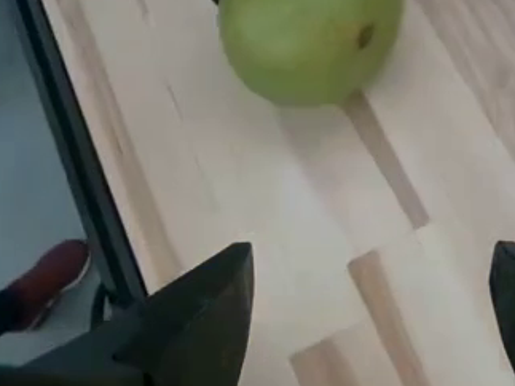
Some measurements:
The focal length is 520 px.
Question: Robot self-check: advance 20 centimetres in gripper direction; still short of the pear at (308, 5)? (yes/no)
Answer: no

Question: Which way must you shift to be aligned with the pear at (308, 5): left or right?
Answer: left

